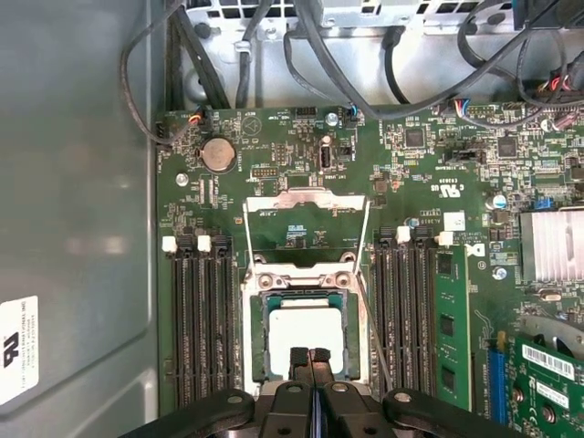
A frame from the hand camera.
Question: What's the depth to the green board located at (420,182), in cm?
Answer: roughly 22.4 centimeters

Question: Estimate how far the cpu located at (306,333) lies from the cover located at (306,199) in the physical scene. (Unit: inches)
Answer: roughly 3.1 inches

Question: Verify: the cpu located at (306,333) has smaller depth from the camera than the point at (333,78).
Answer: no

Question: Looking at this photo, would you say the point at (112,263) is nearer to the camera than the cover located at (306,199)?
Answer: yes

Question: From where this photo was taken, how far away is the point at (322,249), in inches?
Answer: roughly 8.8 inches

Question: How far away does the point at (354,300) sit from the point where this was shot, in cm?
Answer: roughly 22.0 centimeters

